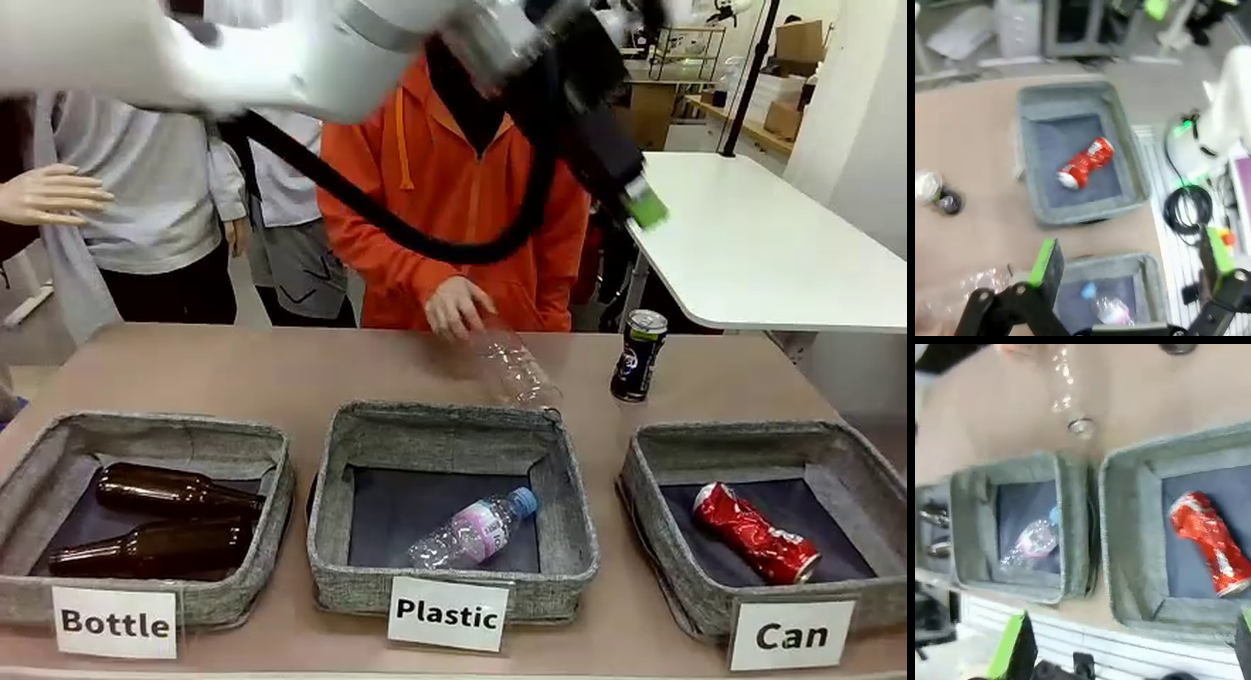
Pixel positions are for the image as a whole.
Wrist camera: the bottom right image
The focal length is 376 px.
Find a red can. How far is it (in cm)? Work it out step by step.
Pixel: (1213, 543)
Edge pixels: (1179, 497), (1242, 590)
Size in the image = sqrt((1242 - 1179)**2 + (590 - 497)**2) = 112 px
True size ~ 13.1 cm
Depth = focal length * true size / size in the image = 376 * 13.1 / 112 = 44.0 cm
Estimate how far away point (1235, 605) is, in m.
0.436
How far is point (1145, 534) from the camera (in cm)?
50.6
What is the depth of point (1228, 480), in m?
0.448
